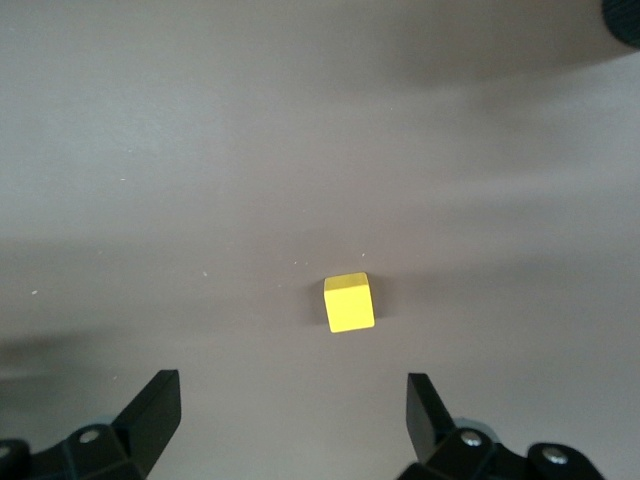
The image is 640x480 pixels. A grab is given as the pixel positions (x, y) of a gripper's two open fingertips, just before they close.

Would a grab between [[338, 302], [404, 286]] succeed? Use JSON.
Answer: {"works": false, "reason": "finger_hits_object"}

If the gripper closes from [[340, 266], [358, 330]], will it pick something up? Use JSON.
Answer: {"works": true}

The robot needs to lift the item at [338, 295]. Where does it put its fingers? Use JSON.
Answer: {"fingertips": [[318, 304], [379, 294]]}

